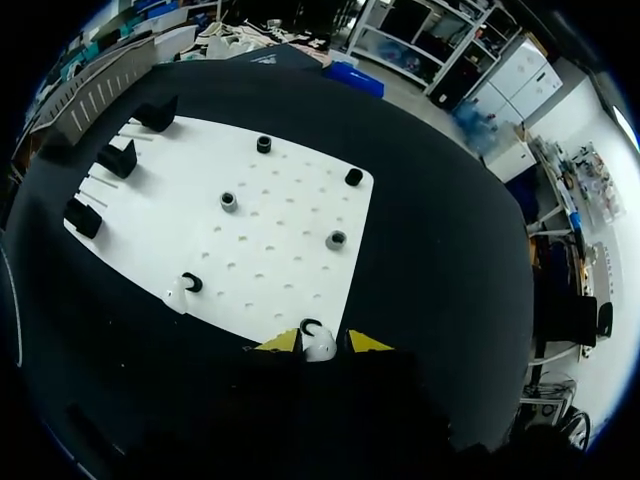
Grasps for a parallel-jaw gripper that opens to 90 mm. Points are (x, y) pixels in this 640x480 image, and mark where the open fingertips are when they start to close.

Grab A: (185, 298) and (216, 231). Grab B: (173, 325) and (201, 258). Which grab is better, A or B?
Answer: B

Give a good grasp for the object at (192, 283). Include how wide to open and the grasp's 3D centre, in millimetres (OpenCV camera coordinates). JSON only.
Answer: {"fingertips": [[165, 277], [210, 307]], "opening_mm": 39, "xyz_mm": [-87, 26, 112]}

